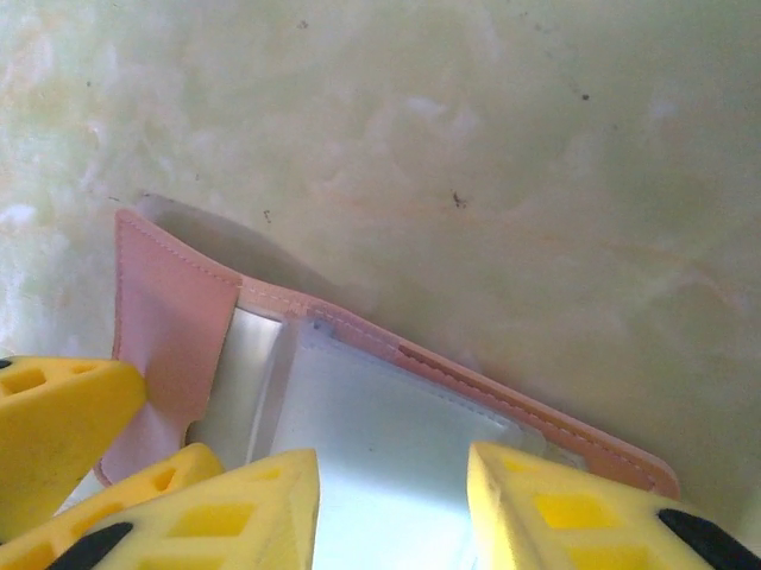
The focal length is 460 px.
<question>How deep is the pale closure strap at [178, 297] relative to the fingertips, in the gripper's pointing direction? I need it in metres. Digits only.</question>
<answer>0.050</answer>
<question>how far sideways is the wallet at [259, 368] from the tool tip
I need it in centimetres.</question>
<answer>3.5 left</answer>
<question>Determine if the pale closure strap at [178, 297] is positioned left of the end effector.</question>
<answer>yes</answer>
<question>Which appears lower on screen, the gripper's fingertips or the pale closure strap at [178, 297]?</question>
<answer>the gripper's fingertips</answer>
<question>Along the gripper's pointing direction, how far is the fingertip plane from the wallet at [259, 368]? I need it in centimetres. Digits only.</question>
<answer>3.3</answer>
